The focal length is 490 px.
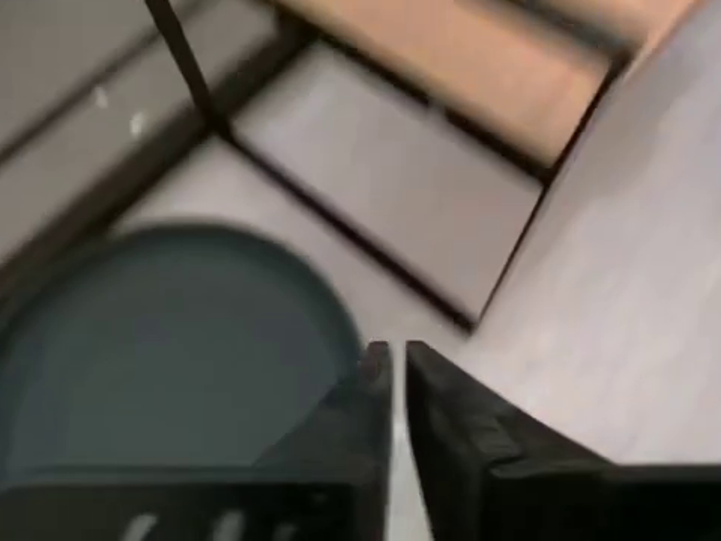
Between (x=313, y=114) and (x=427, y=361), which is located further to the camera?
(x=313, y=114)

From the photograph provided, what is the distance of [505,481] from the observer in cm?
5.1

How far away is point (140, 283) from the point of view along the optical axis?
270 mm

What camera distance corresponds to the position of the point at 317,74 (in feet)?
1.04

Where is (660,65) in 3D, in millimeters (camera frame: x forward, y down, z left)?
(292, -124, -181)

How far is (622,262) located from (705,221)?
5.1 cm

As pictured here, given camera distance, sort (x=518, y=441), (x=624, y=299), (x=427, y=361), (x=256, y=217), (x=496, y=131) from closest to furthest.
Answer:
(x=518, y=441) < (x=427, y=361) < (x=496, y=131) < (x=624, y=299) < (x=256, y=217)

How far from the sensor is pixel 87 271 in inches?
10.86

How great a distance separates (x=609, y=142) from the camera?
0.908ft

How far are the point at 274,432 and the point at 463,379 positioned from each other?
17.8 cm

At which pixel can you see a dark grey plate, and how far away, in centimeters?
[149, 361], 25.4 centimeters

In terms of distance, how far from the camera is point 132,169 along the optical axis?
0.30 meters

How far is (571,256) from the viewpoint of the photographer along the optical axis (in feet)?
0.84

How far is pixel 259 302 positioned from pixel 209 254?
1.67 inches

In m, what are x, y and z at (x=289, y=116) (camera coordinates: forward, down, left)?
(0.306, -0.097, 0.045)

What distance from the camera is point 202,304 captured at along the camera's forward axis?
0.864 ft

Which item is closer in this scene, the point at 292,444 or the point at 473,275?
the point at 292,444

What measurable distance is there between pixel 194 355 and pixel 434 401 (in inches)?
8.01
